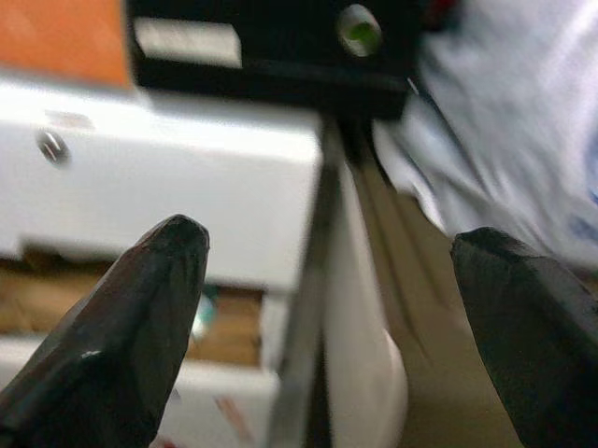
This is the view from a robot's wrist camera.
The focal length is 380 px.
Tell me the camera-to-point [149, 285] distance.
Maybe 65 millimetres.
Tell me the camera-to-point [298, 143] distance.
Maybe 302 millimetres.
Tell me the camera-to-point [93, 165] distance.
Maybe 305 millimetres.
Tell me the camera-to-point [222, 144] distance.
Maybe 295 millimetres.
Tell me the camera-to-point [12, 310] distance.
Maybe 413 millimetres.
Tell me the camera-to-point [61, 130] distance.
Maybe 287 millimetres.
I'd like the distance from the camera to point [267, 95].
284 millimetres from the camera.
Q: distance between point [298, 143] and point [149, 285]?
Looks like 249 millimetres.
